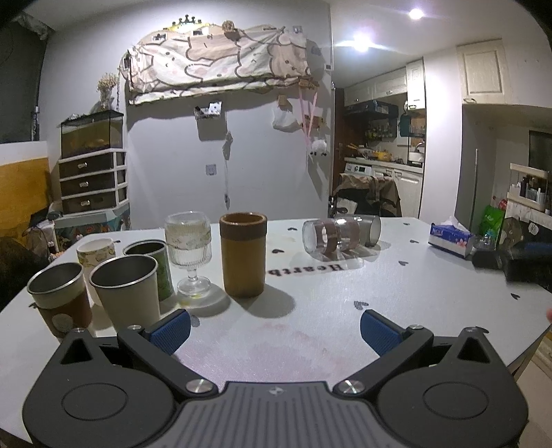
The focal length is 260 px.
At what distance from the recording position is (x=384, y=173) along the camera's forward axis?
8.117ft

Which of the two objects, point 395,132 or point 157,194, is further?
point 395,132

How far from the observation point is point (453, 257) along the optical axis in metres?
0.54

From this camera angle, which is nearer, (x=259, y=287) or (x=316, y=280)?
(x=259, y=287)

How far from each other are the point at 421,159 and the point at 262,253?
2.19 meters

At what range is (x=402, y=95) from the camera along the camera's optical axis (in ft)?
6.68

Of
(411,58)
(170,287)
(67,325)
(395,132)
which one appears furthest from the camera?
(395,132)

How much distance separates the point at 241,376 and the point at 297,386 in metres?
0.22

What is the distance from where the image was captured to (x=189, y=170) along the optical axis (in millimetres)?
1237

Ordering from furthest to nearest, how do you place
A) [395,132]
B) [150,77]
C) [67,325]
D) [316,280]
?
[395,132] > [150,77] > [316,280] > [67,325]

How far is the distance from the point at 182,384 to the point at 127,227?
137.0cm

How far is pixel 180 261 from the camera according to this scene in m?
0.37

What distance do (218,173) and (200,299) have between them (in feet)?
3.35

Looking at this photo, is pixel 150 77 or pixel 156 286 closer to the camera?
pixel 156 286

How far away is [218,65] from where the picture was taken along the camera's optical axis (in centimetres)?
102.2

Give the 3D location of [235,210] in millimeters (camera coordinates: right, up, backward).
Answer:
(-212, 221, -1364)

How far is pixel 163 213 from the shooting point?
50.70 inches

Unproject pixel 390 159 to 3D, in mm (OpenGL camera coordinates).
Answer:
(1399, 1134, -2784)

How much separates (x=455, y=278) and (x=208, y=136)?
1.22 meters

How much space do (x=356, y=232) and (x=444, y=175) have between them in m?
1.69

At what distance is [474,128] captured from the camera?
134.9 centimetres

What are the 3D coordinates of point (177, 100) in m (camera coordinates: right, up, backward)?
(-0.494, 0.769, -1.078)

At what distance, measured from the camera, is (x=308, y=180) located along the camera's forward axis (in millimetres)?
1378
